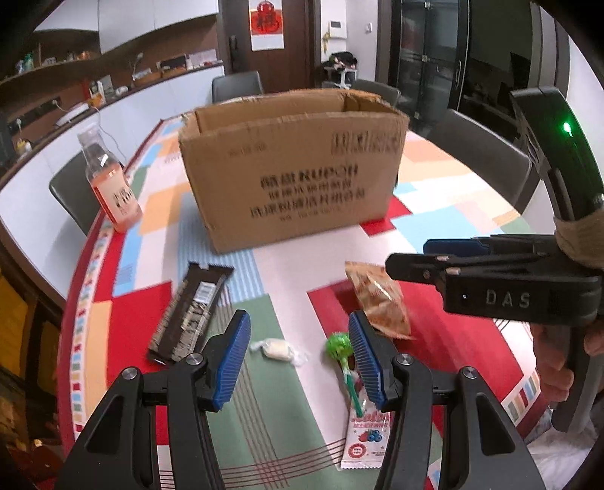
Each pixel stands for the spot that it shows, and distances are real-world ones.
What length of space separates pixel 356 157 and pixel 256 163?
0.333 ft

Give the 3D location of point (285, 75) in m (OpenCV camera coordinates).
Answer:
(-0.150, -1.916, 1.913)

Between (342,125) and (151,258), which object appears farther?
(151,258)

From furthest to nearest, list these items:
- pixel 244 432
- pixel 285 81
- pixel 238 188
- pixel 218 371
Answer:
pixel 285 81, pixel 238 188, pixel 244 432, pixel 218 371

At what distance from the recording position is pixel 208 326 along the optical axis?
8.16 inches

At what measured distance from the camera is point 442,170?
424 millimetres

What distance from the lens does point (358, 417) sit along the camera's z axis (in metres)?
0.148

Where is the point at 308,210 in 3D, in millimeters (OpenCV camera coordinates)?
(11, -52, 257)

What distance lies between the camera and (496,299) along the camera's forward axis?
0.207 ft

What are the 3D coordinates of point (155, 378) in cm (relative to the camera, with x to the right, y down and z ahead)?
(-5.2, 4.4, 6.4)

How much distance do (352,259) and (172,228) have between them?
0.262 meters

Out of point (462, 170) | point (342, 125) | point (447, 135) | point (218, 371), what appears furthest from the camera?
point (447, 135)

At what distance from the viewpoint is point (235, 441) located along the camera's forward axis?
0.142m

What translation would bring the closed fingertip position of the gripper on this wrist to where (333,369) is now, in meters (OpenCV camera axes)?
(0.030, 0.065, 0.055)

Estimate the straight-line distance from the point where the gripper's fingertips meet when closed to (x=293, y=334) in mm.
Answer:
88

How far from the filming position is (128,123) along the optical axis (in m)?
1.293

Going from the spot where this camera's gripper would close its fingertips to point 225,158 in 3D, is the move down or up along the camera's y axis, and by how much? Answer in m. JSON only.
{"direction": "up", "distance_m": 0.121}

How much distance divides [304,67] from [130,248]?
259.5 centimetres

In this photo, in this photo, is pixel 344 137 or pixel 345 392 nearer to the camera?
pixel 345 392

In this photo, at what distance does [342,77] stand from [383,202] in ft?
7.034

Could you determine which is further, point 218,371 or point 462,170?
point 462,170

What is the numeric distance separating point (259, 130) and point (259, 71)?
2.442 meters

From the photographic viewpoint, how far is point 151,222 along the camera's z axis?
328 millimetres

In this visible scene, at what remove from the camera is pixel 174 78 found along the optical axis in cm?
124.3

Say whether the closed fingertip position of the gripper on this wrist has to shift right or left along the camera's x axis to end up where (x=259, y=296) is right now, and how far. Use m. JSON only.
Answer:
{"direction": "left", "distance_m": 0.041}

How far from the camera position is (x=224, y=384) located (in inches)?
2.80

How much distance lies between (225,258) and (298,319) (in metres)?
0.118
